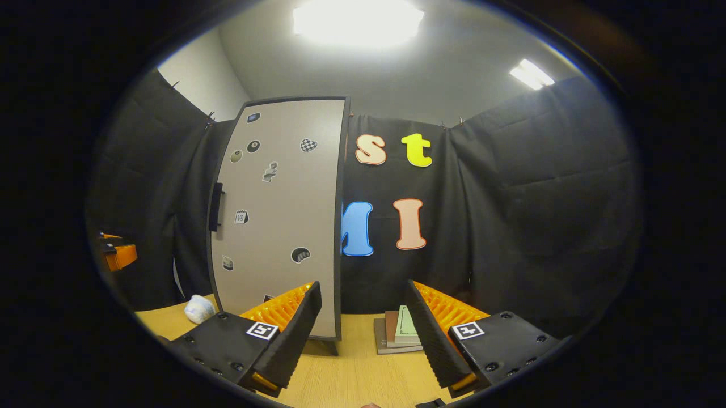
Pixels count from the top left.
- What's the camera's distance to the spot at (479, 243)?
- The scene depth at the spot at (479, 243) is 629 mm.
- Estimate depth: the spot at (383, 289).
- The distance between the camera and the spot at (383, 289) comes out to 914 mm.
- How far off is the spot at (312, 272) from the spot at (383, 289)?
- The Euclidean distance from the spot at (383, 289) to the spot at (312, 272) measures 671 mm.
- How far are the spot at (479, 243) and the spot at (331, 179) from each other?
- The actual distance between the spot at (479, 243) and the spot at (331, 179) is close to 649 mm.
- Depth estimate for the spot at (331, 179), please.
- The z-distance from the camera to the spot at (331, 179) is 429 mm.
